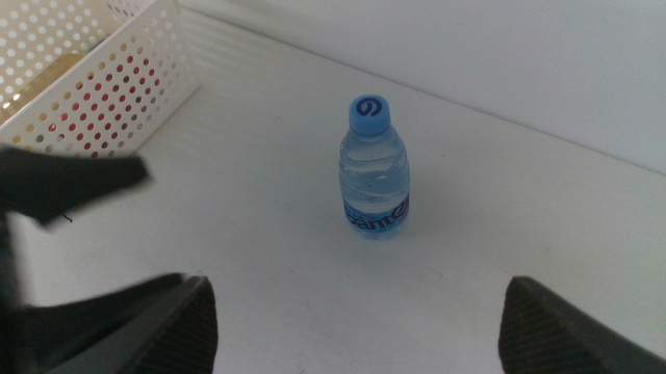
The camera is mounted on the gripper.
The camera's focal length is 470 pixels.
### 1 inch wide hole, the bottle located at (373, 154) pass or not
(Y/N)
N.

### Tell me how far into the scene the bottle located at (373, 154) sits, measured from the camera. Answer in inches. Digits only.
14.4

